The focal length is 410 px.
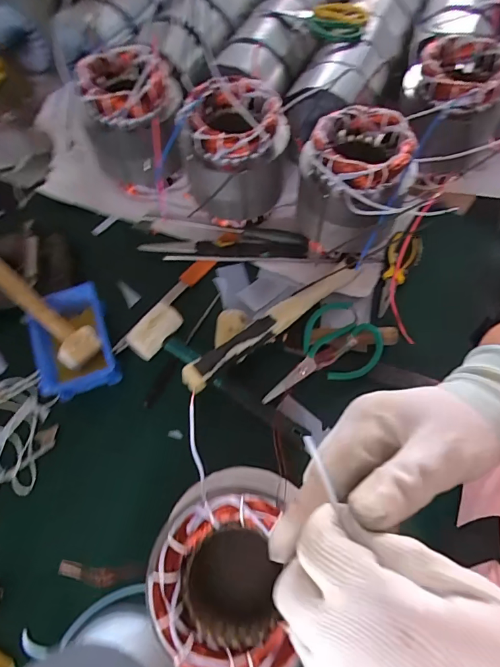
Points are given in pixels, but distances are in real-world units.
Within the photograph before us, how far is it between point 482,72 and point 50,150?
0.723 m

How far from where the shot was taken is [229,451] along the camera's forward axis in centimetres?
59.1

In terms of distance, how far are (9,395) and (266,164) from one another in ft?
1.593

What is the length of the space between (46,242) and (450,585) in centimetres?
67.2

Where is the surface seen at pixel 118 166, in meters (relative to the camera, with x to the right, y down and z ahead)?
(-0.218, -0.277, 0.674)

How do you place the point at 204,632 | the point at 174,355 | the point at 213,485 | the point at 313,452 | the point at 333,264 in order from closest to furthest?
the point at 313,452
the point at 204,632
the point at 213,485
the point at 174,355
the point at 333,264

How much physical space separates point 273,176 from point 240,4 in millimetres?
417

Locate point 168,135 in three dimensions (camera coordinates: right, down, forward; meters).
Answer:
(-0.122, -0.296, 0.608)

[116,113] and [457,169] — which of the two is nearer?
[116,113]

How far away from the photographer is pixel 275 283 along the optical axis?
64.3 cm

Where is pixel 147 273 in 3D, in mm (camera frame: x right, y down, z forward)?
(-164, -96, 652)

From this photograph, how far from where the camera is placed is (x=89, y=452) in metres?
0.557

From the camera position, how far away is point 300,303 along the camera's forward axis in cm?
58.6

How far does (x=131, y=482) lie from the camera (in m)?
0.562

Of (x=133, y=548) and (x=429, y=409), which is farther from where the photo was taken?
(x=133, y=548)

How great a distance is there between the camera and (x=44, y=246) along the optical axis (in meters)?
0.642

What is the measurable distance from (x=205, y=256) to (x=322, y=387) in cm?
27.6

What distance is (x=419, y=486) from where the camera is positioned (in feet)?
0.617

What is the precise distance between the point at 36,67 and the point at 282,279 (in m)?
0.654

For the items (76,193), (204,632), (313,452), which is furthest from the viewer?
(76,193)

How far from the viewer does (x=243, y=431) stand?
1.952ft

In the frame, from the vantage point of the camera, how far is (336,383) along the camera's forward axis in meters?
0.554

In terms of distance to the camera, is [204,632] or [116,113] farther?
[116,113]
